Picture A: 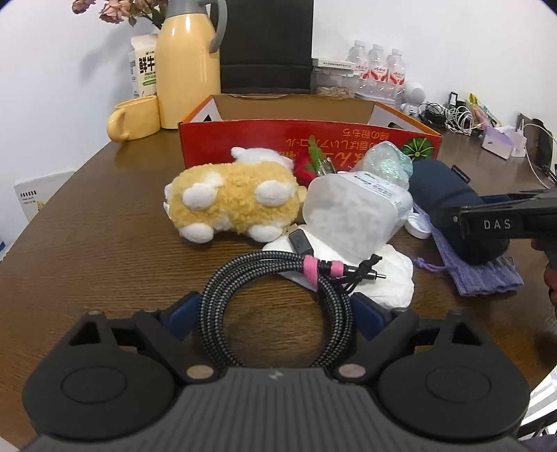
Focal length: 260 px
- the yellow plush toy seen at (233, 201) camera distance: 18.0 centimeters
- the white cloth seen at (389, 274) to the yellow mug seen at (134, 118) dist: 51.1 centimeters
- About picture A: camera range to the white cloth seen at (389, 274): 17.2 centimeters
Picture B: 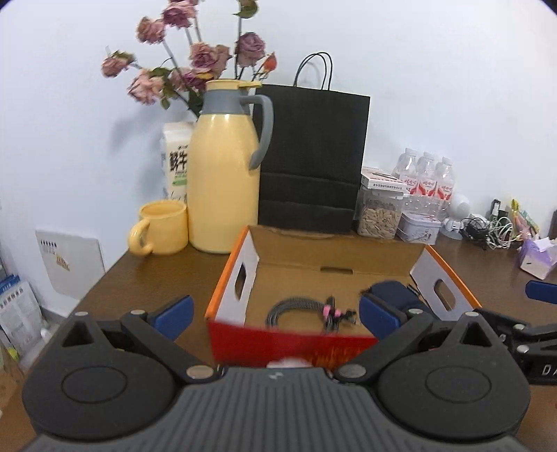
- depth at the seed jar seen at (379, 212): 57.5 centimeters
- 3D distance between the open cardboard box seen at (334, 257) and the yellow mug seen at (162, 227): 30.9 centimeters
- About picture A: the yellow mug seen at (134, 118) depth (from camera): 42.4 centimeters
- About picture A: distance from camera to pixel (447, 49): 59.0 centimeters
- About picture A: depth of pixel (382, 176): 22.6 centimeters
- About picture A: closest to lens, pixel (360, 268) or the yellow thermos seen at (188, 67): Pixel (360, 268)
